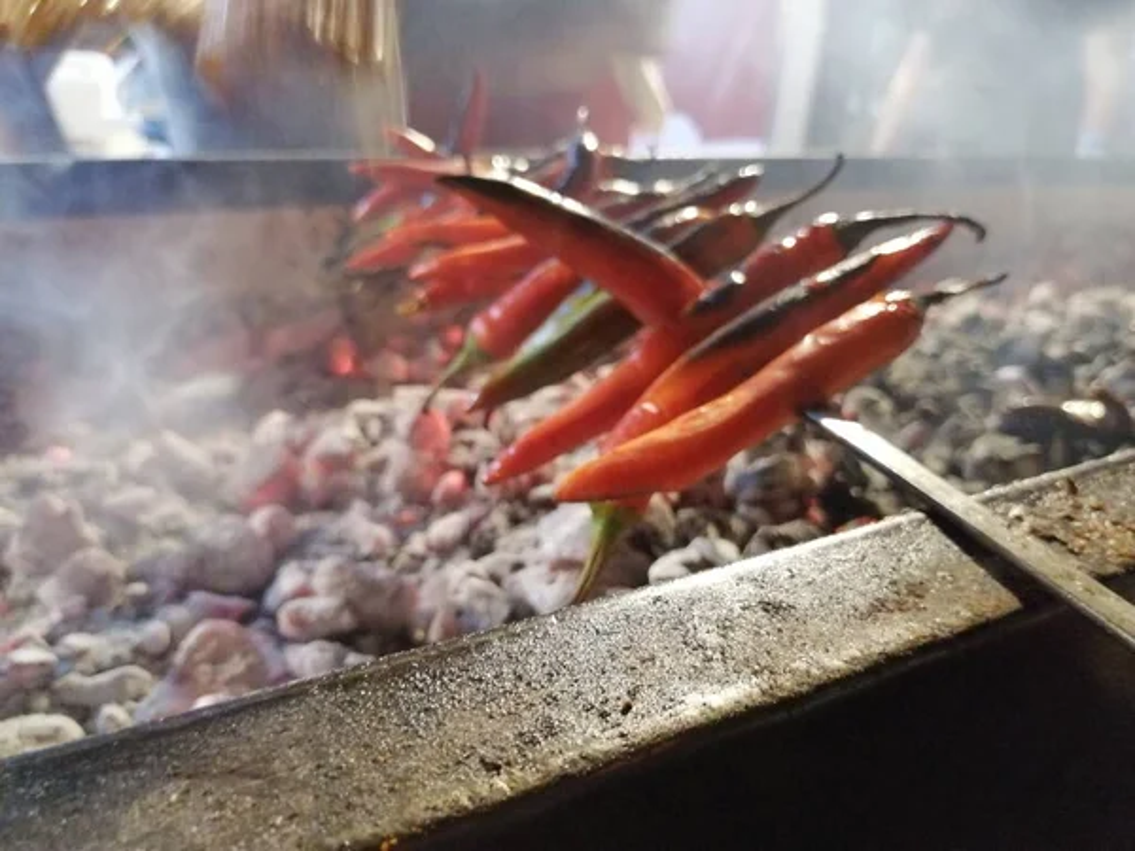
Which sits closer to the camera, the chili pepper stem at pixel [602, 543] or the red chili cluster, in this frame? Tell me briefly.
the chili pepper stem
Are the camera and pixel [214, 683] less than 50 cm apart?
yes
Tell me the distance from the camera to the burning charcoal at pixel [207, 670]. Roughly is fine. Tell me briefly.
Close to 27 cm.
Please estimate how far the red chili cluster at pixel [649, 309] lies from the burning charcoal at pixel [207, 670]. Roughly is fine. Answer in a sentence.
I'd say 14 cm.
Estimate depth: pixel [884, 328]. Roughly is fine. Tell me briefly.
Depth: 29 cm.
